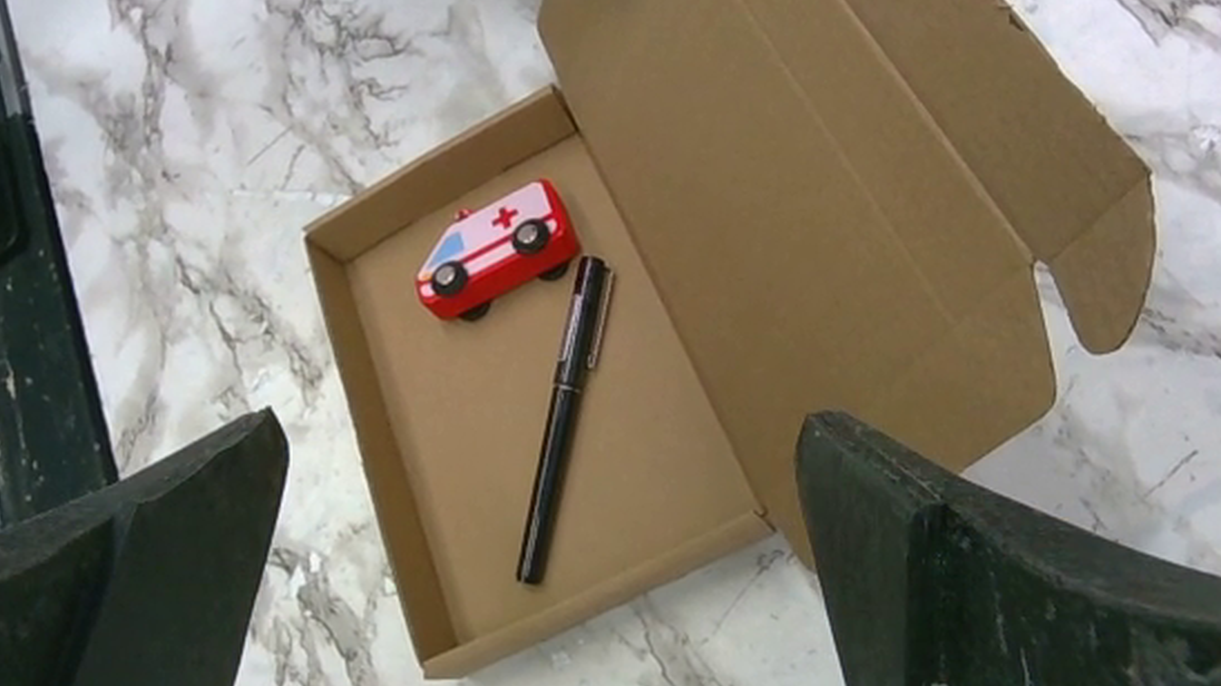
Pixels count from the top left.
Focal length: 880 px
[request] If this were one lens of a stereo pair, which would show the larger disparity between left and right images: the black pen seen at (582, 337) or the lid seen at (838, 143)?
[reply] the lid
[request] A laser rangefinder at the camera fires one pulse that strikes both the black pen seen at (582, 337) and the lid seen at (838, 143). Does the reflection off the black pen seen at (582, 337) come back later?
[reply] yes
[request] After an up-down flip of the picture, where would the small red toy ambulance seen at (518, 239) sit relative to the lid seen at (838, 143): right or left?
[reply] left
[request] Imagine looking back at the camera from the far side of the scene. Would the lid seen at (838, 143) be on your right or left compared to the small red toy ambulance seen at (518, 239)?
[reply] left
